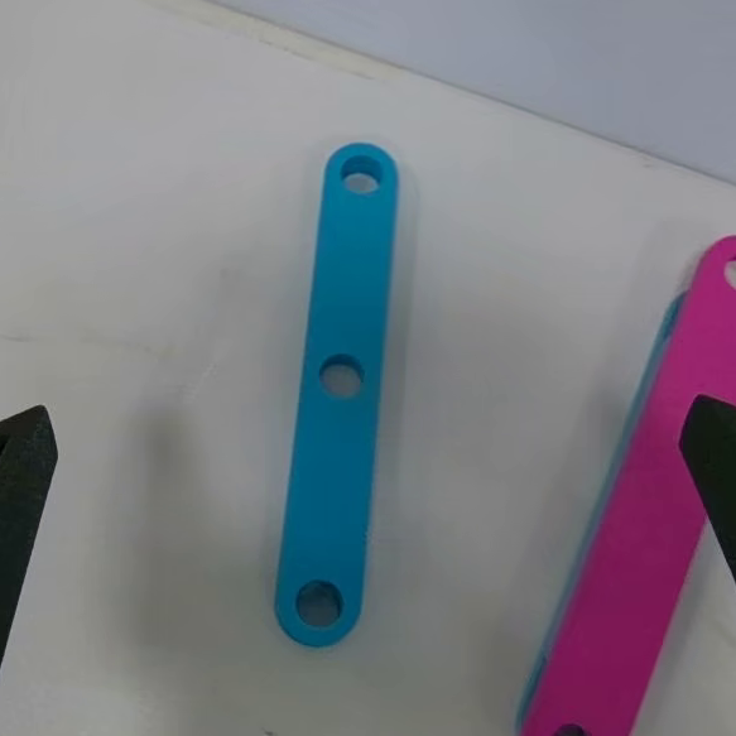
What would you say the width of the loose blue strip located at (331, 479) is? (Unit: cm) 1.8 cm
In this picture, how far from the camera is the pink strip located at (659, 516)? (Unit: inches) 6.8 in
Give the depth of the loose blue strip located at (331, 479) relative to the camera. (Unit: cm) 17.7 cm
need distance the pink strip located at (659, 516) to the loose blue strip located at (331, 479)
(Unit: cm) 6.9 cm
